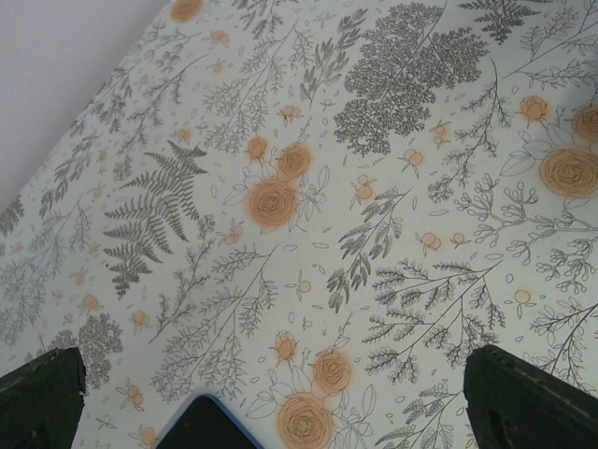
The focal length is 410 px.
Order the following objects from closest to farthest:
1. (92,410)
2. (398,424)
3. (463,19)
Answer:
1. (398,424)
2. (92,410)
3. (463,19)

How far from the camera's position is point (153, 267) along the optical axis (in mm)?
355

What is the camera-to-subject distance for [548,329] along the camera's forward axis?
0.27 m

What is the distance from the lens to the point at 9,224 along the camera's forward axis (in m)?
0.41

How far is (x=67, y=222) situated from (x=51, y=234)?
22 mm

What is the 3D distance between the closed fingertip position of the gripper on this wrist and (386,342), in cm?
21.5

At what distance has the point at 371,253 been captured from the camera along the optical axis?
314 mm

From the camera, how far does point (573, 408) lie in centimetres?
6.6

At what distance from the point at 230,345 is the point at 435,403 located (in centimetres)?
15.3

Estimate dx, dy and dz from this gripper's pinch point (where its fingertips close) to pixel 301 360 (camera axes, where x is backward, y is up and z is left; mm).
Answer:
(-207, -67, -7)

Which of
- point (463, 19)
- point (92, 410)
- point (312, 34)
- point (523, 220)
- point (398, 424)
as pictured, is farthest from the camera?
point (312, 34)

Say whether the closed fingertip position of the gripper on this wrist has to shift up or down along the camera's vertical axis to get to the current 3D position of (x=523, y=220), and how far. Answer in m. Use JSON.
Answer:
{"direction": "up", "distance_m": 0.037}

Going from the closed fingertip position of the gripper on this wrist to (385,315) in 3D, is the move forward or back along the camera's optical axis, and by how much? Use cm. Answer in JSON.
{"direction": "forward", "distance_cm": 20.3}

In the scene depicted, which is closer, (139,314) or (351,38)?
(139,314)

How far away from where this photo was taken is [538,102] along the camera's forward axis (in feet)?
1.05

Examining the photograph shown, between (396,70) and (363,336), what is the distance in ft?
0.73

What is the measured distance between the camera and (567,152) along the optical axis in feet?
0.99

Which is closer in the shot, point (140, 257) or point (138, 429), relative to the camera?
point (138, 429)

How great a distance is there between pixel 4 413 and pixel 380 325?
26.0 cm

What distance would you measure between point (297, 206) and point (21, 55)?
30.7 cm

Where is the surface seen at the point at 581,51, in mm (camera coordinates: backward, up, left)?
(-322, 131, -213)

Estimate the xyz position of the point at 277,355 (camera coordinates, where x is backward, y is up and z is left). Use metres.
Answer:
(-0.307, -0.100, 0.017)

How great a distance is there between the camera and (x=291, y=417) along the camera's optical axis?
0.957ft

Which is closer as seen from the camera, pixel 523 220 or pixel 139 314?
pixel 523 220

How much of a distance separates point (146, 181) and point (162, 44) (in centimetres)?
16.5

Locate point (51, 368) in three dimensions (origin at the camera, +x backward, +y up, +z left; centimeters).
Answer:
(-7.8, -2.9, 5.0)

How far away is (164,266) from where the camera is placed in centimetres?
35.3
